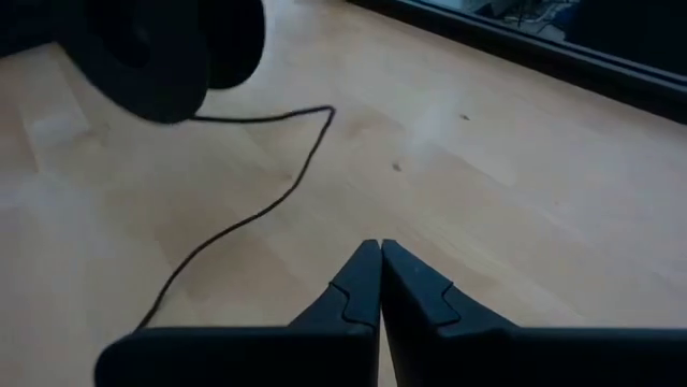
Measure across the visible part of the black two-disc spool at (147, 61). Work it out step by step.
Real size ≈ 6.4 cm
Edge pixels: (74, 61), (259, 61)
Size in the image = 259 − 74 = 185 px
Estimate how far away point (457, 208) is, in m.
0.199
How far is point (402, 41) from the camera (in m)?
0.336
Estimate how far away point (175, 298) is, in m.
0.174
